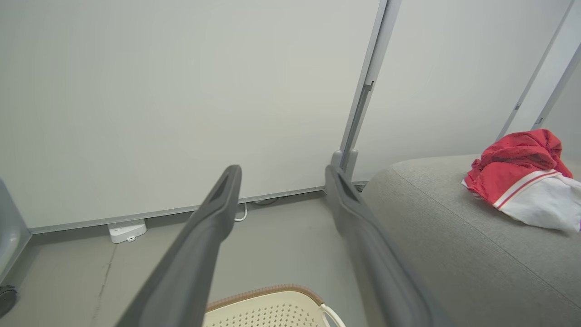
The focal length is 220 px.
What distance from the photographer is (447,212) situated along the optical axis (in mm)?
426

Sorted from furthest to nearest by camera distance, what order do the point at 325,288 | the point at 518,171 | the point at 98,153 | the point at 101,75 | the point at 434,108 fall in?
the point at 434,108 > the point at 325,288 > the point at 98,153 > the point at 101,75 > the point at 518,171

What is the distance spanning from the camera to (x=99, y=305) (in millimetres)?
485

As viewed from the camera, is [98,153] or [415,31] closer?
[98,153]

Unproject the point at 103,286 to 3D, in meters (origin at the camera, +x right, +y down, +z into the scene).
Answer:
(-0.452, 0.299, 0.523)

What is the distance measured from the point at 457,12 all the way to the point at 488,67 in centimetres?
36.4

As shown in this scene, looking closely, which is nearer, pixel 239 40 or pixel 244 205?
pixel 239 40

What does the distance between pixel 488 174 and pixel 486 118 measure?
96.3 centimetres

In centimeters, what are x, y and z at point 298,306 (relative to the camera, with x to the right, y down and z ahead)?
(1.5, 28.3, 44.4)

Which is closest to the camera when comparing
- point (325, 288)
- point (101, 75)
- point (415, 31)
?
point (101, 75)

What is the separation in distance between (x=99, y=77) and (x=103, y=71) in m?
0.015

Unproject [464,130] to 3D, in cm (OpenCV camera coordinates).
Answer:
(86.8, -16.5, 107.9)

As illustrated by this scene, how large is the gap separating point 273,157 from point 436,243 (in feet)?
1.592

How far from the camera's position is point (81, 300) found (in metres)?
0.485

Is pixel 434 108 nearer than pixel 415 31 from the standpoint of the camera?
No

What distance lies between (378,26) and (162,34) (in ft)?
1.946

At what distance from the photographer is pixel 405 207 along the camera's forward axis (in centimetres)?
48.9

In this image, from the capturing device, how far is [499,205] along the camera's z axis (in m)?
0.384

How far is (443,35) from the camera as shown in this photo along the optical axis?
740mm

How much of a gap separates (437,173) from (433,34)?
53.1 cm

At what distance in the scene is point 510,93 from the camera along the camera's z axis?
1064 mm

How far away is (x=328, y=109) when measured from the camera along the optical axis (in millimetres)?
723

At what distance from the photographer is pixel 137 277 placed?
21.92 inches
